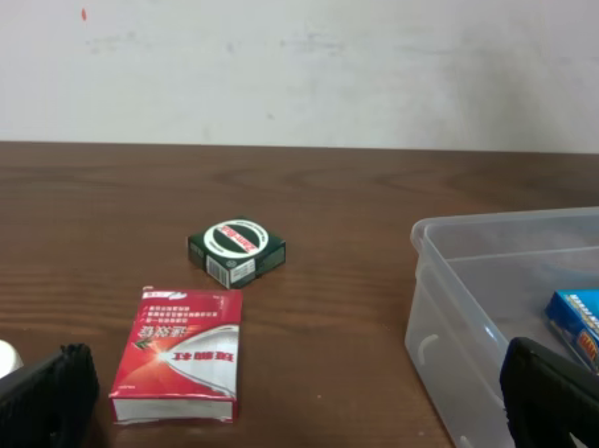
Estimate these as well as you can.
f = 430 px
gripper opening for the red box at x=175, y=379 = 6.9 cm.
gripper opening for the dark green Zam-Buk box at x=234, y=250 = 6.7 cm.
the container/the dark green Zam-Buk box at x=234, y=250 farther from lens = The dark green Zam-Buk box.
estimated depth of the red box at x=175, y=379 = 24.8 cm.
